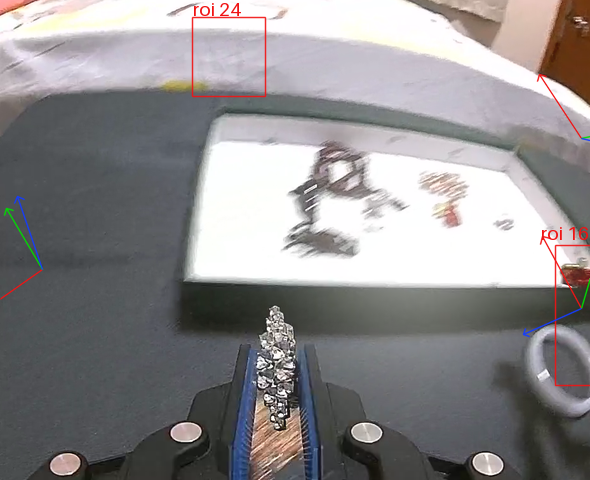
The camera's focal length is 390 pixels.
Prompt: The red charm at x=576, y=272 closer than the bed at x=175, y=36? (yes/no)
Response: Yes

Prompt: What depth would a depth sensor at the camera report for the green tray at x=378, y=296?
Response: 20.4 centimeters.

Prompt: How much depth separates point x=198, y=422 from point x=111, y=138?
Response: About 27.3 centimeters.

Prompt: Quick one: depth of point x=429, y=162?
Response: Roughly 38.2 centimeters from the viewpoint.

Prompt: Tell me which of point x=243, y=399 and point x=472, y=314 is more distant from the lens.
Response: Point x=472, y=314 is further away.

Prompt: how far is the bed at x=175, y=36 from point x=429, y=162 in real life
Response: They're about 38.8 centimeters apart.

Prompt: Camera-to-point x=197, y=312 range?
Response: 21.2 centimeters or so.

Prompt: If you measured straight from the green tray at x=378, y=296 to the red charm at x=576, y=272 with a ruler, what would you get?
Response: Somewhere around 11.2 centimeters.

